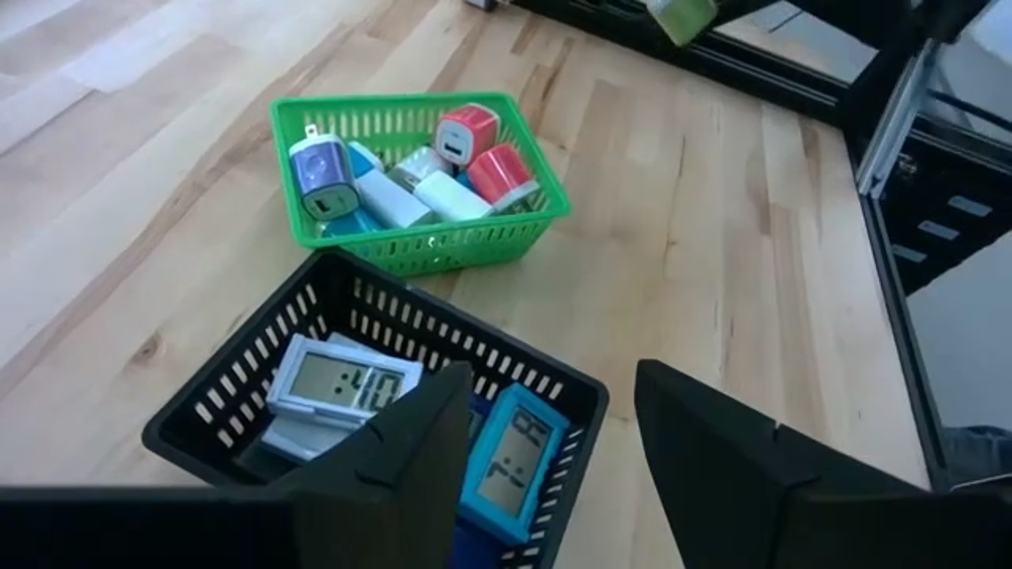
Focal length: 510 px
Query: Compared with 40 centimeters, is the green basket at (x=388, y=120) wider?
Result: no
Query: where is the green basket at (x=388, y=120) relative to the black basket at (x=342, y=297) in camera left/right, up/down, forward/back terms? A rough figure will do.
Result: 1 centimeter right; 11 centimeters up; 7 centimeters forward
